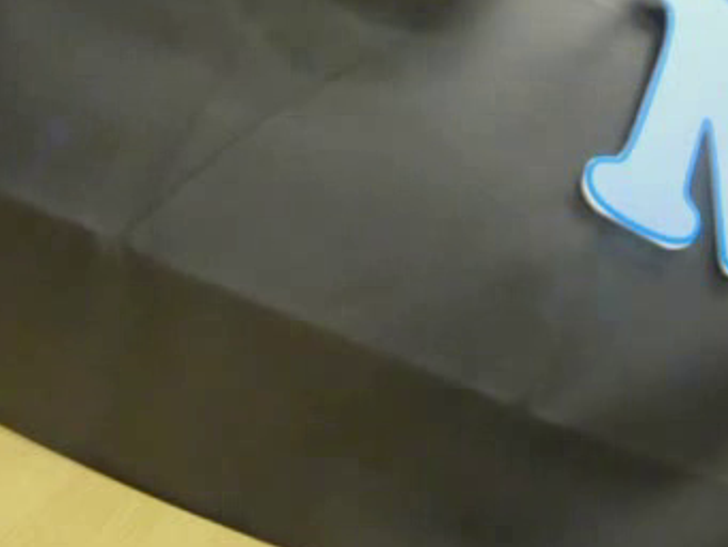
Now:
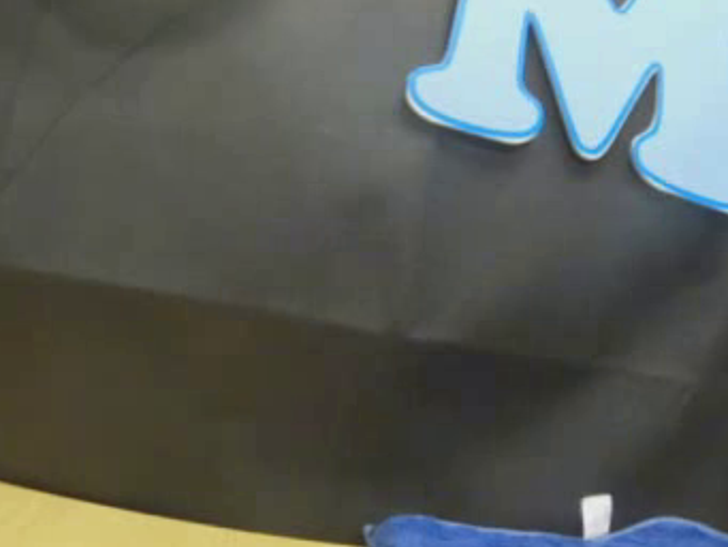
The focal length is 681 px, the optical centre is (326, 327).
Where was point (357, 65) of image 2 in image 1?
[541, 138]
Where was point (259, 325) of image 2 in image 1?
[398, 374]
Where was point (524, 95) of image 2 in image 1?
[687, 201]
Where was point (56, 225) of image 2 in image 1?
[224, 237]
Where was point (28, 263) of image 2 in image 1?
[187, 269]
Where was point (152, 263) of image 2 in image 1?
[311, 294]
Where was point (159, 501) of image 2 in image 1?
[252, 522]
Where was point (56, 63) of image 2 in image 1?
[257, 74]
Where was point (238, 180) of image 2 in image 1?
[411, 230]
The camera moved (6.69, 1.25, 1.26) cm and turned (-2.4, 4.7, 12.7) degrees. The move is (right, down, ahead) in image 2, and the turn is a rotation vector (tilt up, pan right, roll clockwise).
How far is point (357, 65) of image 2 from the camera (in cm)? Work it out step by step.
Match in image 1: (541, 138)
Lens distortion: too large to triangulate
Depth by eye ≈ 50.9 cm
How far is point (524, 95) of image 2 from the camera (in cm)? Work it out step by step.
Match in image 1: (687, 201)
Lens distortion: too large to triangulate
Depth by eye ≈ 53.4 cm
